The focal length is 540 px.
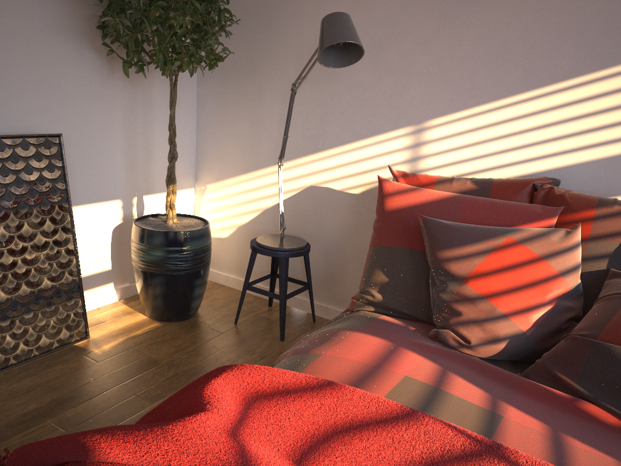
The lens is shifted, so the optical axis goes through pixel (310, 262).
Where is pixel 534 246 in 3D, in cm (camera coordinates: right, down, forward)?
(80, -6, 193)

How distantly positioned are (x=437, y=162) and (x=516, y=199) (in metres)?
0.53

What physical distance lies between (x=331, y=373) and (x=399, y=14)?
1907 mm

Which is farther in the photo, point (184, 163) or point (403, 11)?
point (184, 163)

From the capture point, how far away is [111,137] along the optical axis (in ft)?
9.68

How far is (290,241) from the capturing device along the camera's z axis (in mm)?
2963

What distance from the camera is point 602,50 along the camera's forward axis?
221cm

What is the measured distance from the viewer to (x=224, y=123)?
3341 mm

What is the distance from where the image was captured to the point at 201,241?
2901 millimetres

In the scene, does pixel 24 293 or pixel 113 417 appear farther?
pixel 24 293

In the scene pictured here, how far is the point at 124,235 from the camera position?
125 inches

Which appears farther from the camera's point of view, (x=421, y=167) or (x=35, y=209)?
(x=421, y=167)

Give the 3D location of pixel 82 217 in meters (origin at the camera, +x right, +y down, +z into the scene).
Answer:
(-1.23, -0.24, 2.91)

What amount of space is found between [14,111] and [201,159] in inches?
48.2

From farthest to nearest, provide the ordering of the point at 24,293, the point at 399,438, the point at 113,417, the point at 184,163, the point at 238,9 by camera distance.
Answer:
the point at 184,163 → the point at 238,9 → the point at 24,293 → the point at 113,417 → the point at 399,438

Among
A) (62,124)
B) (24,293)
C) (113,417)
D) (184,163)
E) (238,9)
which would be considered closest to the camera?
(113,417)

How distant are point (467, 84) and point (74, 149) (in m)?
1.99

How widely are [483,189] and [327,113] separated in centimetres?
103

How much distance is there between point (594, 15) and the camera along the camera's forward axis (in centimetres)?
220

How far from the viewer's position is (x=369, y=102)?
2.80 m

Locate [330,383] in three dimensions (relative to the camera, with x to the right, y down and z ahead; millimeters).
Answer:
(49, 300, 1335)

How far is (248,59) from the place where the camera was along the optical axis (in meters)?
3.14

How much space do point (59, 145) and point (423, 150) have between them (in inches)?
69.2
